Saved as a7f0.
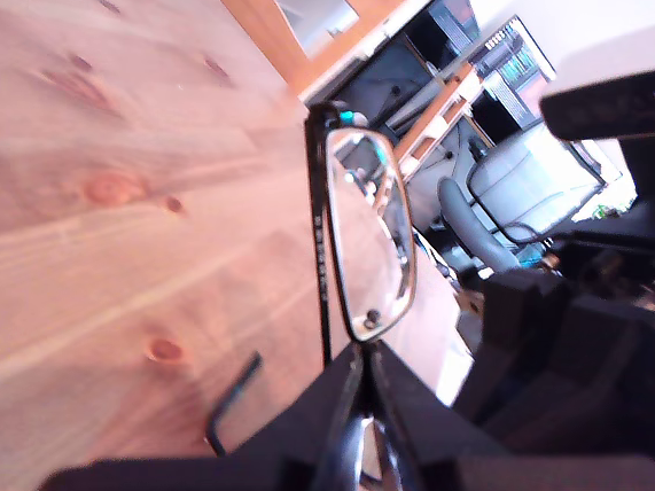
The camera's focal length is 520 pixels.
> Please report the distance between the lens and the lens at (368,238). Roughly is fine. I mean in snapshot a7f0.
Somewhere near 13 centimetres.
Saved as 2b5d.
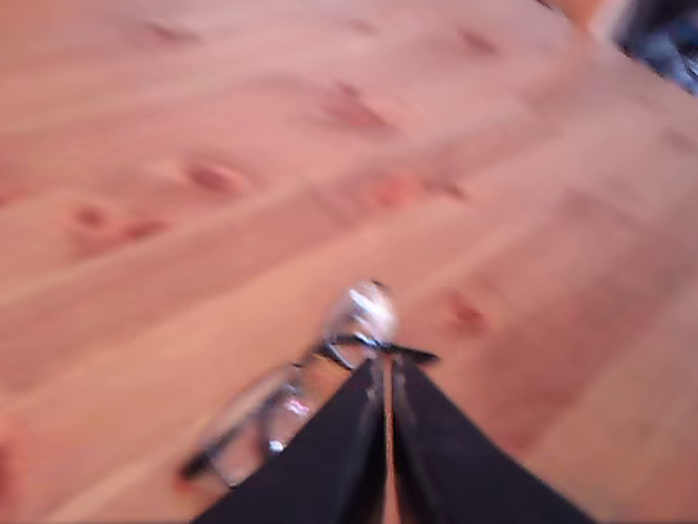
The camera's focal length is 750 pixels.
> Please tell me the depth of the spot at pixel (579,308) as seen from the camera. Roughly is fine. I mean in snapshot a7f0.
Close to 15 centimetres.
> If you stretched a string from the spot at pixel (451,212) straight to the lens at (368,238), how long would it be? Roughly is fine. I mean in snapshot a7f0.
They're about 286 centimetres apart.
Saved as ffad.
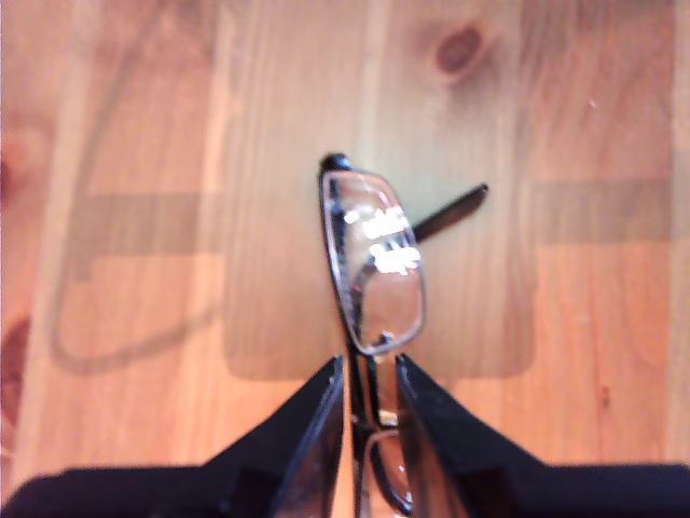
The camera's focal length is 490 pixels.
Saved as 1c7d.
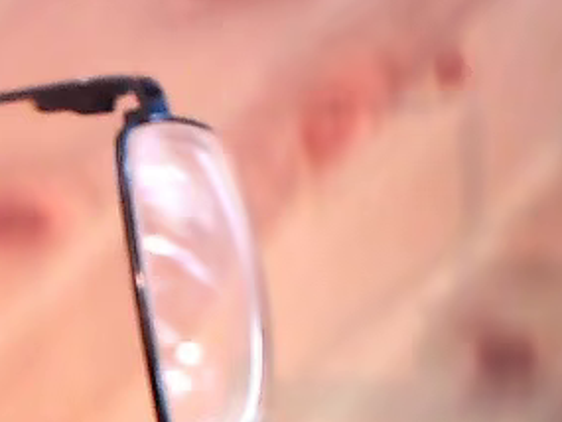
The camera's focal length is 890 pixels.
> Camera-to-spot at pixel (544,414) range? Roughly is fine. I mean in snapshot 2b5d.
Approximately 35 centimetres.
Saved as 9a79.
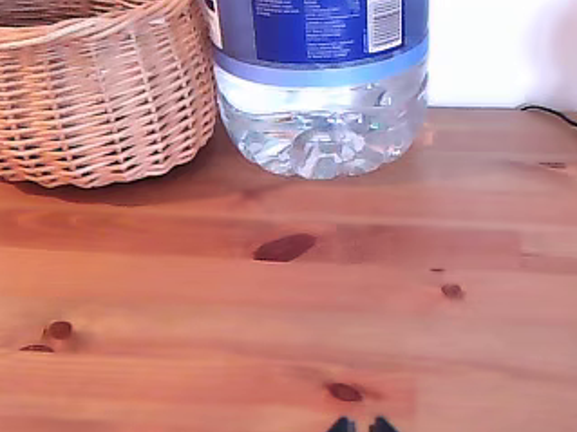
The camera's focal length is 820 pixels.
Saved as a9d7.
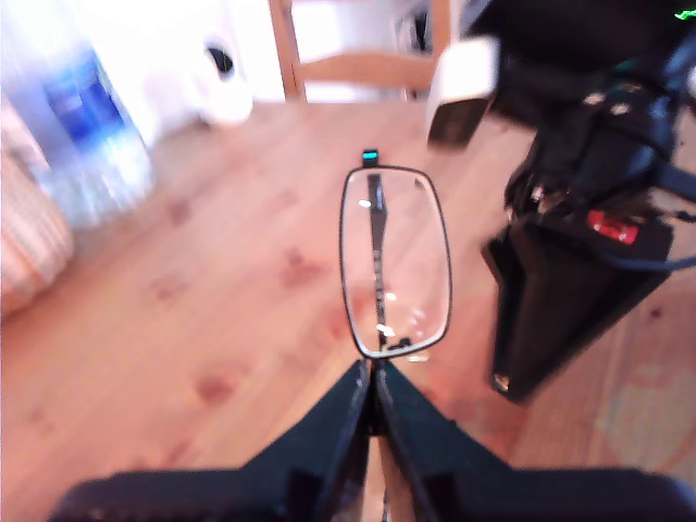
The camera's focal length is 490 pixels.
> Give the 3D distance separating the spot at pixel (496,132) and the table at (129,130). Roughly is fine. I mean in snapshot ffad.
The distance is about 11 centimetres.
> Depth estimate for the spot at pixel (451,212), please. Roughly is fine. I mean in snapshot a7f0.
Around 289 centimetres.
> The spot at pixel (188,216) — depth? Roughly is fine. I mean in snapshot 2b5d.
That's 37 centimetres.
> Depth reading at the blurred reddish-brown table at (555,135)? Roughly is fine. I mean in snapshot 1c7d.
Its depth is about 29 centimetres.
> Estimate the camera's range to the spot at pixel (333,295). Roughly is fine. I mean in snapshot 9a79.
I'd say 47 centimetres.
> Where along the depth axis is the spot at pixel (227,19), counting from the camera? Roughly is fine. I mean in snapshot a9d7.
The depth is 86 centimetres.
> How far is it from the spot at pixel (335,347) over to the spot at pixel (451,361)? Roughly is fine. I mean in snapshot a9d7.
Approximately 9 centimetres.
